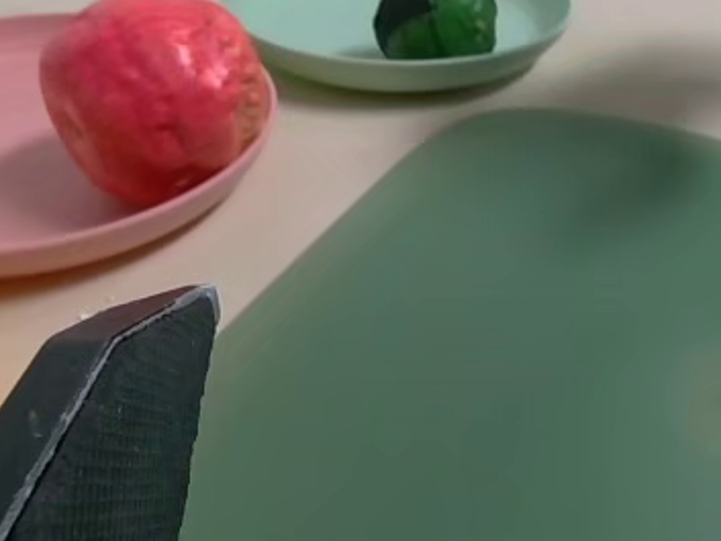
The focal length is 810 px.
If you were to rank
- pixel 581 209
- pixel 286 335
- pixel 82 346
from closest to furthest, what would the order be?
pixel 82 346 < pixel 286 335 < pixel 581 209

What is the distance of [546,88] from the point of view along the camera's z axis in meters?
0.397

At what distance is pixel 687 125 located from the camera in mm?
363

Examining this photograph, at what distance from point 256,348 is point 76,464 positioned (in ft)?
0.622

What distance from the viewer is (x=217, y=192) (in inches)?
11.66

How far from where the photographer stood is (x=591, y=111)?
37.6 centimetres

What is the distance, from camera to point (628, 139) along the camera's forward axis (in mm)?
353

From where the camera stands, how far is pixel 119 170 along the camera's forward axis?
287 mm

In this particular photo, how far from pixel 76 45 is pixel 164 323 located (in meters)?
0.223

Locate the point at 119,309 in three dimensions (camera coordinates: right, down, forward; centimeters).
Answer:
(-2.5, 0.4, 8.8)

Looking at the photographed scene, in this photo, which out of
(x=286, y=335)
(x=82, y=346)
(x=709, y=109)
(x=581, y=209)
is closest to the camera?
(x=82, y=346)

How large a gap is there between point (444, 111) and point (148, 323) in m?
0.313

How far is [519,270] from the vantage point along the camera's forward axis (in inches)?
11.09

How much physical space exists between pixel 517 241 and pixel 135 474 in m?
0.232

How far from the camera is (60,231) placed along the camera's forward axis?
0.995ft

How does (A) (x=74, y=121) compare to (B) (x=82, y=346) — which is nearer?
(B) (x=82, y=346)

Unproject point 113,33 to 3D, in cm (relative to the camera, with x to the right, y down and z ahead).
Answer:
(-8.3, -8.1, 27.7)

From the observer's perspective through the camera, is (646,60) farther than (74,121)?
Yes

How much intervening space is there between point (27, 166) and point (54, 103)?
0.058 metres

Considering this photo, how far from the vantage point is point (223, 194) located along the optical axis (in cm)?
30.3

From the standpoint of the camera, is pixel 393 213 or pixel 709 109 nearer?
pixel 393 213

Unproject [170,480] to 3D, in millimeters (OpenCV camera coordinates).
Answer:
(-20, 22, 87)

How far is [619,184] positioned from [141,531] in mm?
282
